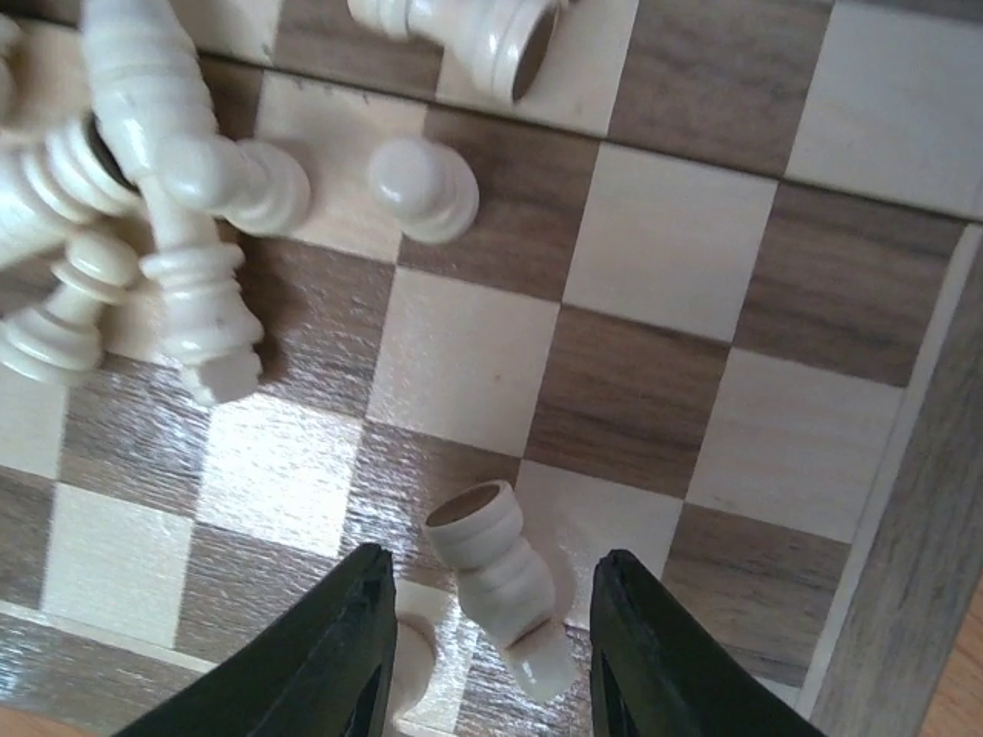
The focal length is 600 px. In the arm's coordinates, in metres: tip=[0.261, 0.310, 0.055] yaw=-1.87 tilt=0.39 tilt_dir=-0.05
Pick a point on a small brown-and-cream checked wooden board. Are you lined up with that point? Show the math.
Small brown-and-cream checked wooden board: pixel (667, 337)
Spot straight below the gripper: (504, 553)
Gap right in the image ≈ 0.028 m
Gap up in the image ≈ 0.035 m
Image right, in the arm's axes = (cos(yaw), sin(yaw)) = (cos(-1.87), sin(-1.87)) = (-0.295, -0.956)
Image up, in the arm's axes = (-sin(yaw), cos(yaw)) = (0.956, -0.295)
Move = gap right × image right + gap up × image up = 0.028 × (-0.295, -0.956) + 0.035 × (0.956, -0.295) = (0.025, -0.037) m
Target = tip + move = (0.261, 0.310) + (0.025, -0.037) = (0.286, 0.273) m
Length of the move = √(0.025² + (-0.037)²) = 0.045 m
Lined up (within 0.02 m)? 0.045 ≥ 0.02, so no
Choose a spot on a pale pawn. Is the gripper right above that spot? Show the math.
Pale pawn: pixel (49, 341)
Spot straight below the gripper: (504, 553)
Gap right in the image ≈ -0.079 m
Gap up in the image ≈ 0.036 m
Image right, in the arm's axes = (cos(yaw), sin(yaw)) = (cos(-1.87), sin(-1.87)) = (-0.295, -0.956)
Image up, in the arm's axes = (-sin(yaw), cos(yaw)) = (0.956, -0.295)
Move = gap right × image right + gap up × image up = -0.079 × (-0.295, -0.956) + 0.036 × (0.956, -0.295) = (0.058, 0.065) m
Target = tip + move = (0.261, 0.310) + (0.058, 0.065) = (0.319, 0.375) m
Length of the move = √(0.058² + 0.065²) = 0.087 m
Lined up (within 0.02 m)? 0.087 ≥ 0.02, so no
